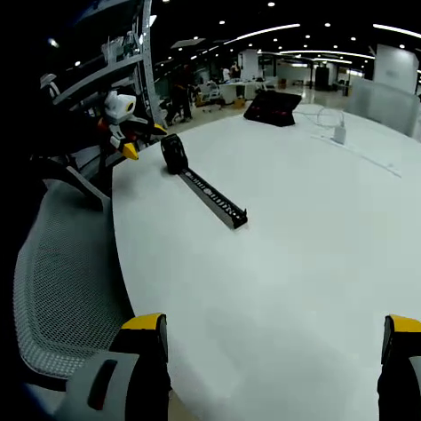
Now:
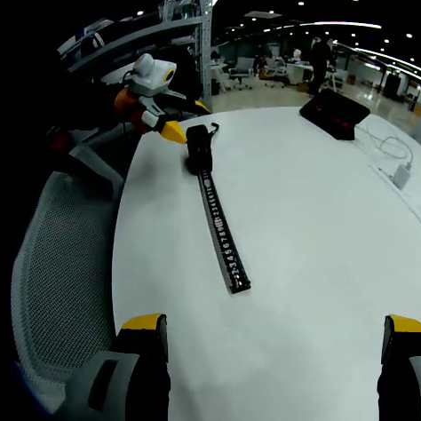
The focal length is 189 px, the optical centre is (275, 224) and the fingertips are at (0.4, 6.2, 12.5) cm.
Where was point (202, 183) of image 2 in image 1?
[185, 175]
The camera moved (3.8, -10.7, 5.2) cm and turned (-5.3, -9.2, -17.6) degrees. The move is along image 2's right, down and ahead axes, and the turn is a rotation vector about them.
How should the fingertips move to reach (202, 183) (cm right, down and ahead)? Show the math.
In image 1: (185, 175)
Lens distortion: too large to triangulate
Estimated depth ~ 30.7 cm
Right of the camera ~ -12.7 cm
Down from the camera ~ -7.2 cm
From the fingertips = (right, down, depth) - fingertips = (-12.7, -7.2, 30.7) - (0.4, 6.2, 12.5) = (-13.1, -13.4, 18.2) cm
If I closed now, would that point be between the fingertips? no
